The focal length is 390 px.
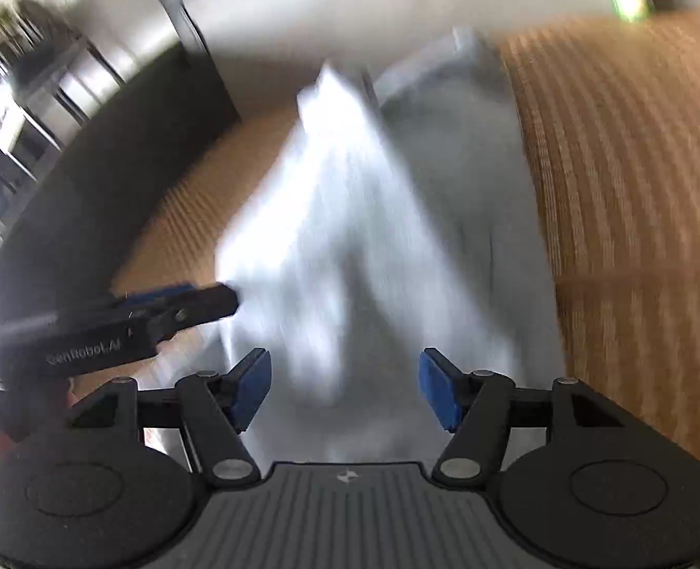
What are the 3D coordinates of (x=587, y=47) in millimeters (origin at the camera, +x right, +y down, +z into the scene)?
(284, -281, 330)

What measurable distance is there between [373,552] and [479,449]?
0.031 meters

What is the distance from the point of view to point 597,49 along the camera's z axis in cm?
31.8

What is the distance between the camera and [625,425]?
0.062m

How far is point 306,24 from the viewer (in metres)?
0.547

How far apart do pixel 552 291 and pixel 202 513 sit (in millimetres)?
223

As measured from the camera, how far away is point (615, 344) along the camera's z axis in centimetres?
17.6

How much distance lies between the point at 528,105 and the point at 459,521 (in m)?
0.388

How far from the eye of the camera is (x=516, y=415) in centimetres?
8.6

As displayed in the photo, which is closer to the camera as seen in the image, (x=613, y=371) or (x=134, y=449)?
(x=134, y=449)

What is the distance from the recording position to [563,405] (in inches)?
3.04

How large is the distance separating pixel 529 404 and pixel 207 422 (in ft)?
0.246

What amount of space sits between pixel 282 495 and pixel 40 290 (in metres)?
0.633

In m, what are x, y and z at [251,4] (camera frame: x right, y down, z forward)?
(-0.175, -0.497, 0.537)

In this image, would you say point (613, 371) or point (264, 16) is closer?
point (613, 371)

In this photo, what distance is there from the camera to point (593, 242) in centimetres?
21.7

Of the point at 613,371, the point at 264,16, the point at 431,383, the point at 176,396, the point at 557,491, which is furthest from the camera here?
the point at 264,16

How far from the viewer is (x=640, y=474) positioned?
47 mm

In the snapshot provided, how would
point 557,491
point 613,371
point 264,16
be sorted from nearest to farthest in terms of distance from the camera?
point 557,491
point 613,371
point 264,16

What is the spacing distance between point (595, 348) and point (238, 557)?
20.8cm

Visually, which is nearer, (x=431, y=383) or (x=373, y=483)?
(x=373, y=483)

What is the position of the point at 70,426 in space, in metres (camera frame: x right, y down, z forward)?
(-0.062, 0.032, 0.065)

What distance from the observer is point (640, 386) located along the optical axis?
0.509ft
